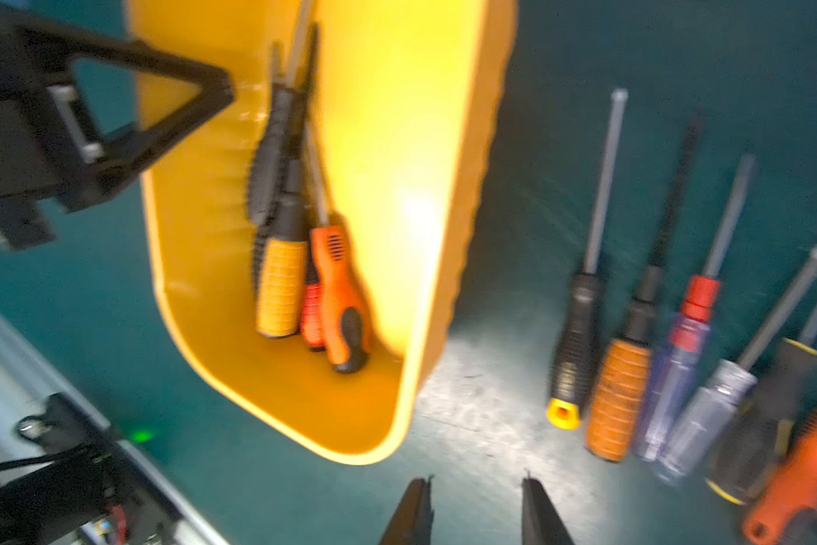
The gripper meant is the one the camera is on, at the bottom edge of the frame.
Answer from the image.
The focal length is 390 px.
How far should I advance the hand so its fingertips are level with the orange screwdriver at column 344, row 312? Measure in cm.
14.4

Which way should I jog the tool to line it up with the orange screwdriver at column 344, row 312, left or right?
left

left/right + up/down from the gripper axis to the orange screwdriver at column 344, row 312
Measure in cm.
left: 7.3, down: 2.6

